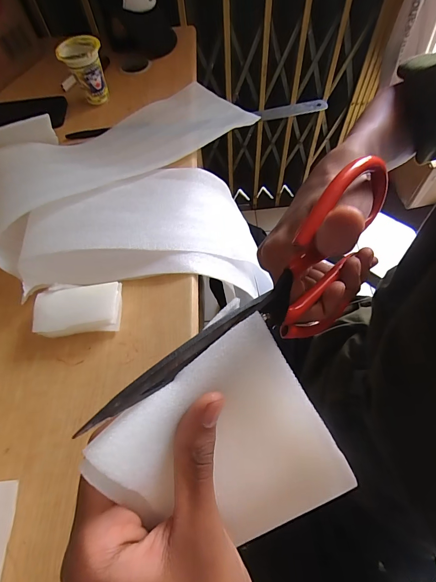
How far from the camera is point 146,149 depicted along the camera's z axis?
480 mm

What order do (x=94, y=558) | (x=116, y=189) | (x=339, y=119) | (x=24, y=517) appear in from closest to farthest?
(x=94, y=558) → (x=24, y=517) → (x=116, y=189) → (x=339, y=119)

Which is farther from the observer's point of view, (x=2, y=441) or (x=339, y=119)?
(x=339, y=119)

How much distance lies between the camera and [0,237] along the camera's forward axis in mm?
356

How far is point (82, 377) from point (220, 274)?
0.679ft

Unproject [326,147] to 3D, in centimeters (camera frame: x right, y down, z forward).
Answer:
(40.4, -53.6, 117.4)

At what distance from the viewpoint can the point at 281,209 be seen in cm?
144.0

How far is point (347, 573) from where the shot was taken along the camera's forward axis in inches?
14.90

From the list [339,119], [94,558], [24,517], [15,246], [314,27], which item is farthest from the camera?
[339,119]

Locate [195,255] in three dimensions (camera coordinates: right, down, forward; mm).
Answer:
(-29, -45, 407)

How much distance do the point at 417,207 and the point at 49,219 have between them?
81.7 centimetres

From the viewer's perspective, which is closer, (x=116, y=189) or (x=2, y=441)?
(x=2, y=441)

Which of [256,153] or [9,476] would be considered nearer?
[9,476]

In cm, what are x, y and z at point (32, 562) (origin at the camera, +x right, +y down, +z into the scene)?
(-16.1, 23.5, 27.2)

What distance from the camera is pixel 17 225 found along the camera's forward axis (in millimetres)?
358

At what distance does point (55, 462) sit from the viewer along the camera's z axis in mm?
299

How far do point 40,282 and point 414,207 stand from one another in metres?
0.835

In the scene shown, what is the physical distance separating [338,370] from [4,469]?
38.7 cm

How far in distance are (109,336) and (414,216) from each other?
0.794 m

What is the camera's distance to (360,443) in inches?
15.27

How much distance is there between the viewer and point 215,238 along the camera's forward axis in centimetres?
43.0

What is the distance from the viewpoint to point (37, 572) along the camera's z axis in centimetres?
26.9

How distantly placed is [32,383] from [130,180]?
10.97 inches
